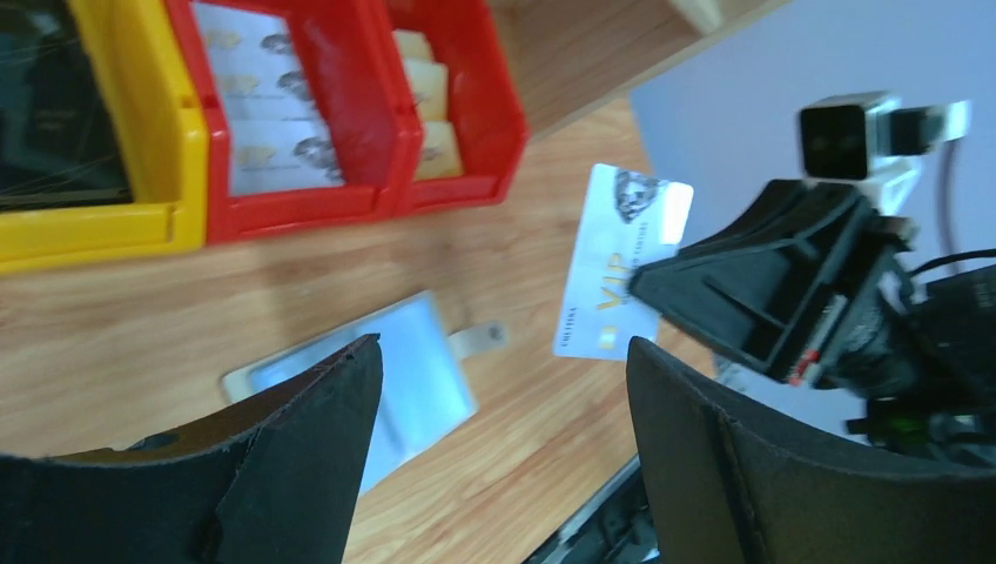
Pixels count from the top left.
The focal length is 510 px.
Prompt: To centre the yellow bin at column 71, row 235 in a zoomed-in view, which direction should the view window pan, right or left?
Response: left

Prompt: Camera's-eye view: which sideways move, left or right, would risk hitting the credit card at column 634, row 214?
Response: right

